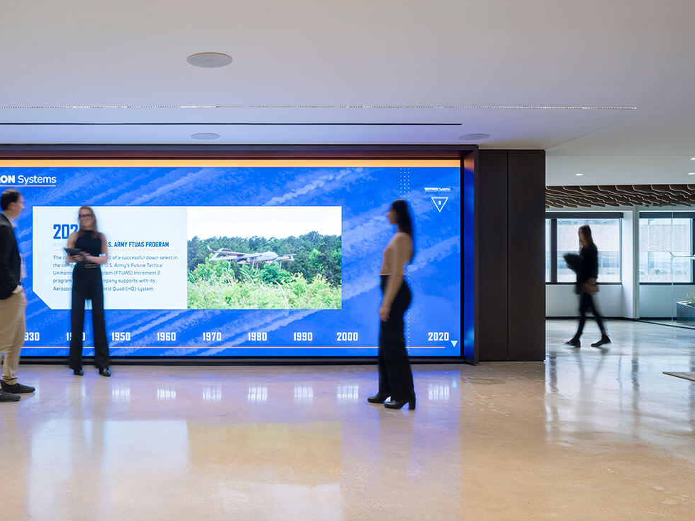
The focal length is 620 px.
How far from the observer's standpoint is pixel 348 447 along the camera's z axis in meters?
3.59

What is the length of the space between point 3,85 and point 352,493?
423cm

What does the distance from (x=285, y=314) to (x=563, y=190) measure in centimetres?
738

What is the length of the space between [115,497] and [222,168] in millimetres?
5091

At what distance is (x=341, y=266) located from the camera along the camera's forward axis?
287 inches

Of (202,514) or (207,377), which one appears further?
(207,377)

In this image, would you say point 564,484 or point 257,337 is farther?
point 257,337

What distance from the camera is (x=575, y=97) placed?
207 inches

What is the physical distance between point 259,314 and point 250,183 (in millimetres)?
1548

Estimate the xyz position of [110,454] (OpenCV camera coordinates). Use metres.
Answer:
(-1.32, 1.08, 3.45)

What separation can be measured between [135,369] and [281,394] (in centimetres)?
230

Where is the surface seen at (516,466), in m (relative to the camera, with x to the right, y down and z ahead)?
(0.89, 1.09, 3.21)

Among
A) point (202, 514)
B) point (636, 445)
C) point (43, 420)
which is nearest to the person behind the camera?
point (202, 514)

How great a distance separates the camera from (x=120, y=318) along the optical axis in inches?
284

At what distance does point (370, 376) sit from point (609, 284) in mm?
10006

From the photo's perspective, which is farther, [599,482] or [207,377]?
[207,377]

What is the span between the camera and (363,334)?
725cm

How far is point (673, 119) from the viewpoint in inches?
238

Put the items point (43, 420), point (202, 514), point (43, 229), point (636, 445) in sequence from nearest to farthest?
point (202, 514) < point (636, 445) < point (43, 420) < point (43, 229)

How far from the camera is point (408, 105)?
18.3 ft

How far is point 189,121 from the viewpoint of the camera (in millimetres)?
6123

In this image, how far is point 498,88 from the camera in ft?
16.4

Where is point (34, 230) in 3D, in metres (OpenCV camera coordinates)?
(-3.60, -0.34, 7.24)
